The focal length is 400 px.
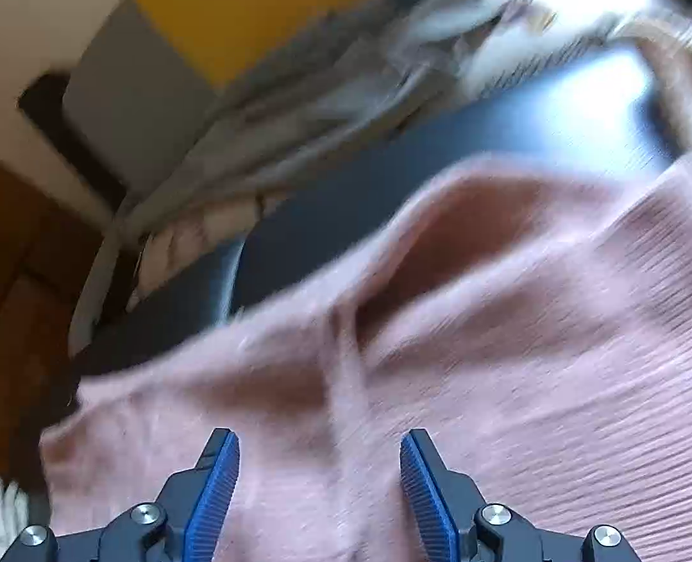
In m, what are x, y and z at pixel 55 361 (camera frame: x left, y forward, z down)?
(0.875, 0.935, 0.218)

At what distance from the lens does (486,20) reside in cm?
41.3

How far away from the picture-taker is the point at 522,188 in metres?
0.141

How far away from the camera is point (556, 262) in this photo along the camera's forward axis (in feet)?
0.389

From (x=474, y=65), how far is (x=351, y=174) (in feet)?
0.978

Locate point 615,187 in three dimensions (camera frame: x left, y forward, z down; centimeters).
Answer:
(-10.8, 12.8, -4.1)

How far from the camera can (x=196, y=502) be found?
7.0cm

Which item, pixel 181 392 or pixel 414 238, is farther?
pixel 181 392

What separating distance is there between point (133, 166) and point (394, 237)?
0.894 meters

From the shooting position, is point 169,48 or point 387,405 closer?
point 387,405

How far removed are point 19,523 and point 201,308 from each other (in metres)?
0.488

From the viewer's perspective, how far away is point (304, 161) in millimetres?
509

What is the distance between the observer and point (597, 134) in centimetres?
14.6

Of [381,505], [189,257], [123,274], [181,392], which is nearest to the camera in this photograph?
[381,505]

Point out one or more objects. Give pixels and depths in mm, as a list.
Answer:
- sweater (541, 364): 111 mm

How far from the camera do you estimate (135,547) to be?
0.052 m

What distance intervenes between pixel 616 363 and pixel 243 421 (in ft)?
0.503

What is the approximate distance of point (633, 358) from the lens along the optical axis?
0.093 m
